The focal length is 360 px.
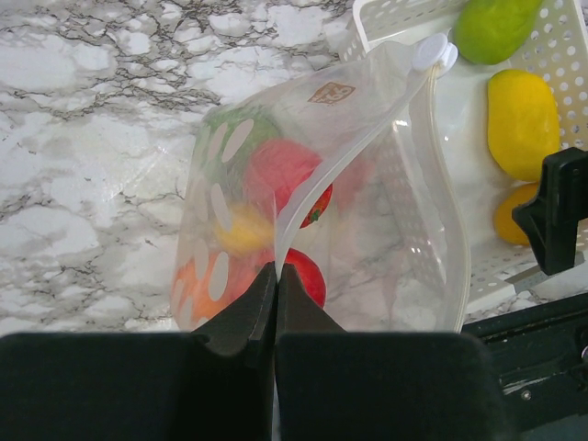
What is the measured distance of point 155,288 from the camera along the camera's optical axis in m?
0.364

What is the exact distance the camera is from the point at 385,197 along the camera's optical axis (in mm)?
395

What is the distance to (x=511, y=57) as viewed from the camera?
15.63 inches

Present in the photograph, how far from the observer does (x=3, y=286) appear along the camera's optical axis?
1.121 feet

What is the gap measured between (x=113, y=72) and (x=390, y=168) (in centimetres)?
28.4

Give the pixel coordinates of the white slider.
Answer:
(432, 52)

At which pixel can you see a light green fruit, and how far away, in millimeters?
[492, 26], 330 millimeters

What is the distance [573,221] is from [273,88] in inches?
11.13

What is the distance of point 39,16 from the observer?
33.0 centimetres

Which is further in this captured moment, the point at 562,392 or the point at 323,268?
the point at 562,392

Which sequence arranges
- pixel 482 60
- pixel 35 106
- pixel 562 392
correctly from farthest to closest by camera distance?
pixel 562 392, pixel 482 60, pixel 35 106

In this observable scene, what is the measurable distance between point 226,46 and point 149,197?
17.0 centimetres

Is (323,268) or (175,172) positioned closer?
(175,172)

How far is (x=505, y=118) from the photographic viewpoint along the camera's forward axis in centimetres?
36.8

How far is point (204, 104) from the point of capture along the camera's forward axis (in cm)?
35.9

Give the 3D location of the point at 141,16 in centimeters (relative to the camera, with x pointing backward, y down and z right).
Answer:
(-34.4, -20.1, -15.1)

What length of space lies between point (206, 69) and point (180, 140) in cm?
7.5

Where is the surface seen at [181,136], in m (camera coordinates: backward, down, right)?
(-0.358, -0.088, -0.115)

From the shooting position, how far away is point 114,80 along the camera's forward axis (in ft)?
1.129
